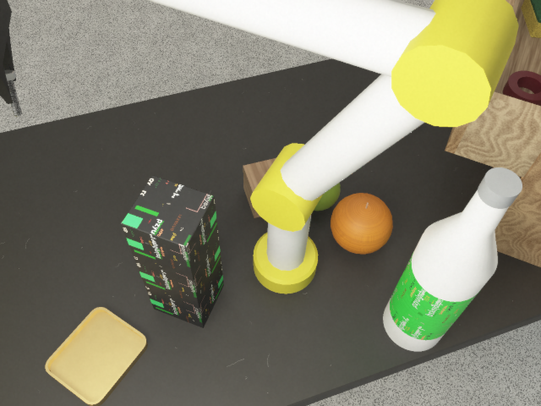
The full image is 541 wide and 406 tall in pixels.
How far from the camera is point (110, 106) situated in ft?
5.91

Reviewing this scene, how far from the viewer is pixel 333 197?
0.74 m

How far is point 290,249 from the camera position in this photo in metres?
0.64

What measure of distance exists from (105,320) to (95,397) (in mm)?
94

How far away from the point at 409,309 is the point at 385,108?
28.0 cm

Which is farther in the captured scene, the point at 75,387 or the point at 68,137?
the point at 68,137

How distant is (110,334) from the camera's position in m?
0.66

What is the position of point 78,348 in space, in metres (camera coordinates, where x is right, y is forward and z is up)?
(-0.234, 0.650, -0.176)

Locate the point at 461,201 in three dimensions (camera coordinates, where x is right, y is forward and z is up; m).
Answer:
(0.282, 0.791, 0.002)

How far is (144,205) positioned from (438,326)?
345 millimetres

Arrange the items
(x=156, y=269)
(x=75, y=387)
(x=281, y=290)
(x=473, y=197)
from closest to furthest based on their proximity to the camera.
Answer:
(x=473, y=197) < (x=156, y=269) < (x=75, y=387) < (x=281, y=290)

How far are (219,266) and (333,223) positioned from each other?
16.5cm

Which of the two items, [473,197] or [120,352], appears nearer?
[473,197]

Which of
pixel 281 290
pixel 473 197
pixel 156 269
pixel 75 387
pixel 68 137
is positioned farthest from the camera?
pixel 68 137

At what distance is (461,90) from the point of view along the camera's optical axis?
336 mm

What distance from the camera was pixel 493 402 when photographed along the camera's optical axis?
128.7cm

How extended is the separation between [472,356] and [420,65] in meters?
1.19

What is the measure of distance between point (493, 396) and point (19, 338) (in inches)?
43.42

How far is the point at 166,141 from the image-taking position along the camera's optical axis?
842 mm

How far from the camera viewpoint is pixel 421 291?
1.809 feet

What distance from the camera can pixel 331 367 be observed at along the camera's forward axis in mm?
648

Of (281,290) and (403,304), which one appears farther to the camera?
(281,290)

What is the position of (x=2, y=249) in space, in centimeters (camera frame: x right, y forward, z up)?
(-36.4, 72.7, -6.4)
